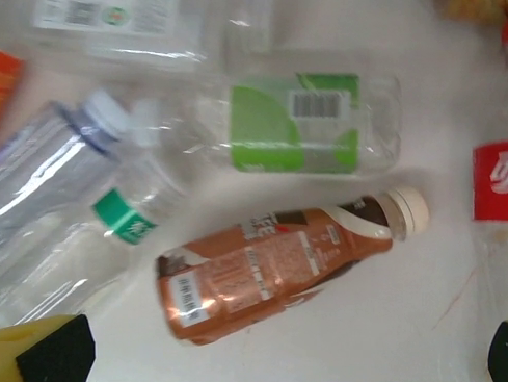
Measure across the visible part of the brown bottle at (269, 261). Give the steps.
Real size ≈ 16.1 cm
Endpoints: (163, 308), (420, 195)
Size in pixels = √((420 - 163)² + (308 - 195)²) = 281 px
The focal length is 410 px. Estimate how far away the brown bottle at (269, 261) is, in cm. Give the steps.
Distance from the camera = focal length · real size / size in pixels = 410 · 16.1 / 281 = 23.5 cm
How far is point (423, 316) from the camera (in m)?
0.27
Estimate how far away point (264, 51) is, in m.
0.26
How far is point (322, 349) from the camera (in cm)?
26.9
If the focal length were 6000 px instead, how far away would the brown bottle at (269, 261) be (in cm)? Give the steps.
Distance from the camera = focal length · real size / size in pixels = 6000 · 16.1 / 281 = 343.8 cm
